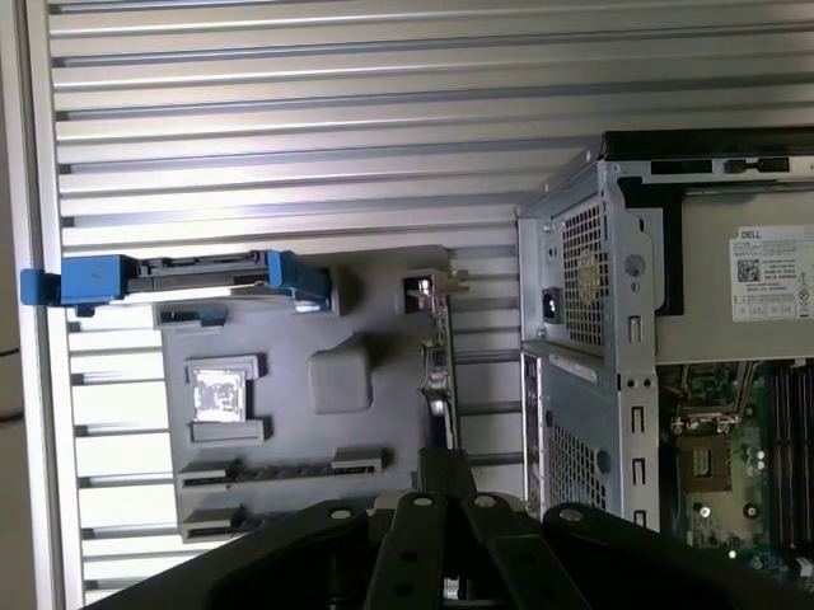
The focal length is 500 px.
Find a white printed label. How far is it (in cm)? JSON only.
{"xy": [770, 257], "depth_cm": 22.4}
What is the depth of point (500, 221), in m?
0.377
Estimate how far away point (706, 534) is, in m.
0.374
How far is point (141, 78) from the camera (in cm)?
37.5
